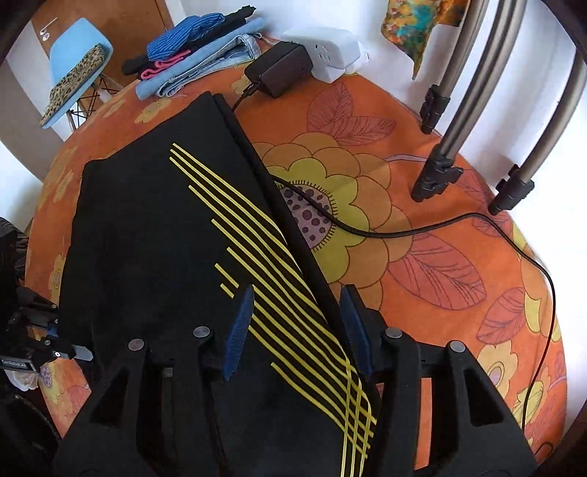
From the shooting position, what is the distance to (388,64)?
0.188 meters

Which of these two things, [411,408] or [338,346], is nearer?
[411,408]

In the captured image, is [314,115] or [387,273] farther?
[314,115]

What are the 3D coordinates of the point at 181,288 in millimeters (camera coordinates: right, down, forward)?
(-79, 39, 141)

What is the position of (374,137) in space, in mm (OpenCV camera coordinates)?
(74, -88, 188)

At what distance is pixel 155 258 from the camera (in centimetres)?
15.1

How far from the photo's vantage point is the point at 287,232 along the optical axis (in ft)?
0.495

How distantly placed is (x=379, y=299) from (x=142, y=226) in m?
0.195

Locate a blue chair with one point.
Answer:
(77, 59)

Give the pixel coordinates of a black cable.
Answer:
(404,233)

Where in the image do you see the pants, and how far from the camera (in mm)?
(154,235), 159 mm

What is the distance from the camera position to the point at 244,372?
0.377ft

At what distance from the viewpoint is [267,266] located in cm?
14.3

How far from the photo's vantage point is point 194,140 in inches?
7.65

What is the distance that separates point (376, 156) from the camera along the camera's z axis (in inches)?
7.05

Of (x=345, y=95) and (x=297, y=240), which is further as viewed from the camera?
(x=345, y=95)

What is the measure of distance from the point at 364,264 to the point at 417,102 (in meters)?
0.190

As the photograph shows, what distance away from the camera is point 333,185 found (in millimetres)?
171

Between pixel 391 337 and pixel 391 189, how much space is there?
4.92 inches

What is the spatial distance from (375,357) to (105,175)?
32.9cm
